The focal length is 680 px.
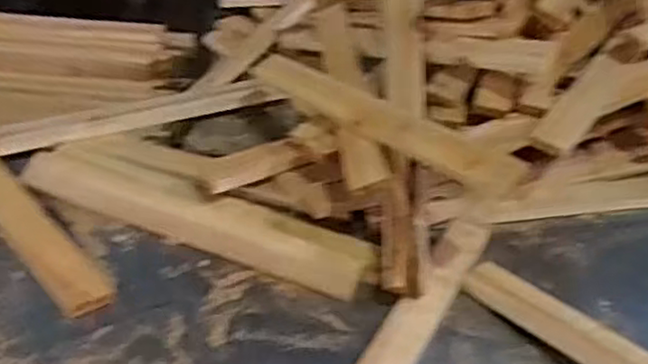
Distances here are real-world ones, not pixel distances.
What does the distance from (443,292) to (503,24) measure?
44.6 cm

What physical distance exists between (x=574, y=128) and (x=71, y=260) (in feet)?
2.241

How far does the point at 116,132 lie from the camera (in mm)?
1064

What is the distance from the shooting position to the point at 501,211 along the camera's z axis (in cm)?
101.8

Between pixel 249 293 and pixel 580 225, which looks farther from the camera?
pixel 580 225

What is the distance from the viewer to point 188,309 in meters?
0.801

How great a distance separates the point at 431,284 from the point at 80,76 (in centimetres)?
93.2

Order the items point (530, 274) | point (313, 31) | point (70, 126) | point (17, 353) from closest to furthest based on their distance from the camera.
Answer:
point (17, 353) → point (530, 274) → point (70, 126) → point (313, 31)

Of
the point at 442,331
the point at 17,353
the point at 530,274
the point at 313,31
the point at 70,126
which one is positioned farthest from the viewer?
the point at 313,31

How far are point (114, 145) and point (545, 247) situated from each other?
0.650 m

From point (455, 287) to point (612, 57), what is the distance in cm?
46.7

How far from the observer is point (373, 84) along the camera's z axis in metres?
1.058

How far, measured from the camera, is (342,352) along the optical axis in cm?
76.4

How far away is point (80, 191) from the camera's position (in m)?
0.947

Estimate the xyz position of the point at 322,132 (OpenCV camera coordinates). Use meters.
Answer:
(-0.002, -0.069, 0.952)

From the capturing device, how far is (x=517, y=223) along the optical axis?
99.8 cm

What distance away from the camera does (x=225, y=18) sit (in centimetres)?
147.7

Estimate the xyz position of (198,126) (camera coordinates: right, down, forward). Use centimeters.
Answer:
(-21.0, -9.2, 114.4)

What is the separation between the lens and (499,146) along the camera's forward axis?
36.81 inches

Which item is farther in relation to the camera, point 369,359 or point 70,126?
point 70,126

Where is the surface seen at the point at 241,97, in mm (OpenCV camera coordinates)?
(-135, -140, 1126)

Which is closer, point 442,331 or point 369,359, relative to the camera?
point 369,359

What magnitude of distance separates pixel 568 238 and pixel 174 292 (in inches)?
22.28
